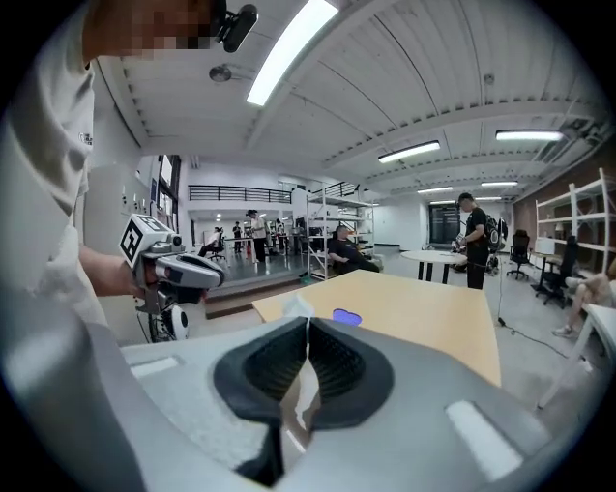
In the real scene, the surface at (379, 127) and the surface at (190, 272) are separated by 10.3 feet, point to point.
In the real scene, the surface at (302, 131) and the surface at (413, 133) are separated by 6.4 feet, point to point.
In the real scene, the surface at (399, 133) and the surface at (347, 203) are separated by 6.7 feet, point to point.
Measured from the camera, the surface at (399, 133) is 6.3 feet away.
In the comparison between the surface at (190, 272) and the surface at (347, 203), the closer to the camera is the surface at (190, 272).
The depth of the surface at (302, 131) is 7.4 feet.
Between the surface at (316, 145) and the surface at (413, 133), the greater distance from the camera belongs to the surface at (316, 145).
